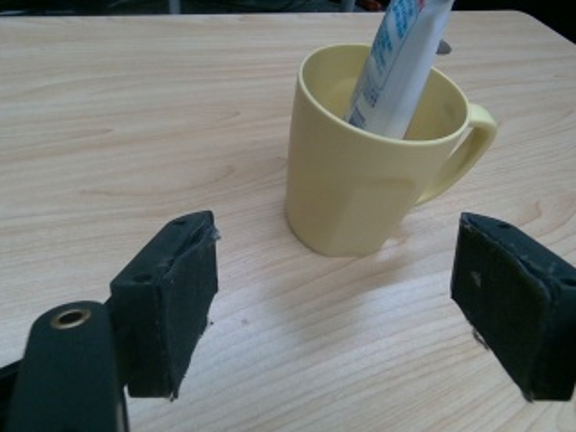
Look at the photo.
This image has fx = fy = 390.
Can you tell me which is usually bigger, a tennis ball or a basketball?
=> A basketball is bigger than a tennis ball.
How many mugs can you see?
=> One
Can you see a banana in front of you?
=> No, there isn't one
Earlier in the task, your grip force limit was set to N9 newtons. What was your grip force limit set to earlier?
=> Your grip force limit was set to N9 newtons.
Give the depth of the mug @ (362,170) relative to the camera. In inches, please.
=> 7.0 in
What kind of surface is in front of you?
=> A light wood-grain tabletop
